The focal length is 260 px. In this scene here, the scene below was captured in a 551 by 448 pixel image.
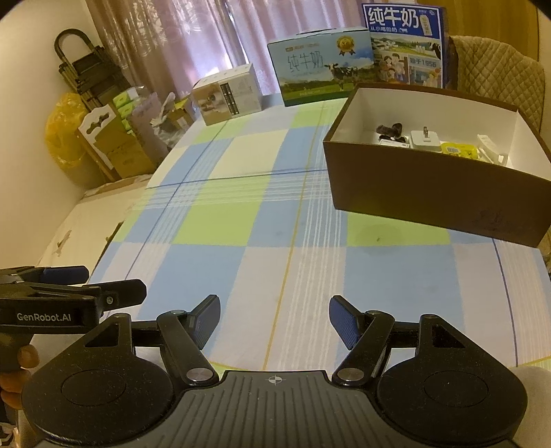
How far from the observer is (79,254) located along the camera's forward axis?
102.5 centimetres

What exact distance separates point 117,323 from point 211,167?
1.773 ft

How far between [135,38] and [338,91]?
1.719 m

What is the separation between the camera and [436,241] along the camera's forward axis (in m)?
0.303

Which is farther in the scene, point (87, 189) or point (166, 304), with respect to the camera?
point (87, 189)

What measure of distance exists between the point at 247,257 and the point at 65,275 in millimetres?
247

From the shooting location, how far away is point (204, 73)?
1.481 metres

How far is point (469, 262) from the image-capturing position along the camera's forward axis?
0.881ft

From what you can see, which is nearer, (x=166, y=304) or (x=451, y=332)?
(x=451, y=332)

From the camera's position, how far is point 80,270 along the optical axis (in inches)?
8.31

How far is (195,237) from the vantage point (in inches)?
17.03

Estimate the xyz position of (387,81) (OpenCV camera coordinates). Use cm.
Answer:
(33.2, -46.5, 60.6)

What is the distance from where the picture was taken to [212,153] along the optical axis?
614 millimetres

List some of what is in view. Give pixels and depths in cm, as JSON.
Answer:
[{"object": "yellow packet", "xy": [458, 150], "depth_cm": 37.9}, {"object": "brown box", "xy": [430, 193], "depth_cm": 28.1}, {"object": "white plug", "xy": [425, 140], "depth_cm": 39.3}, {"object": "clip", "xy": [389, 130], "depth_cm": 42.7}]

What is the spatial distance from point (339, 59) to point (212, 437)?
0.753 metres

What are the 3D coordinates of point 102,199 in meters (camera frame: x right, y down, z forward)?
(-1.050, -0.243, 1.298)

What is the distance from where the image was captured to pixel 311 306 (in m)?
0.300

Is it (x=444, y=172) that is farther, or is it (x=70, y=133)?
(x=70, y=133)
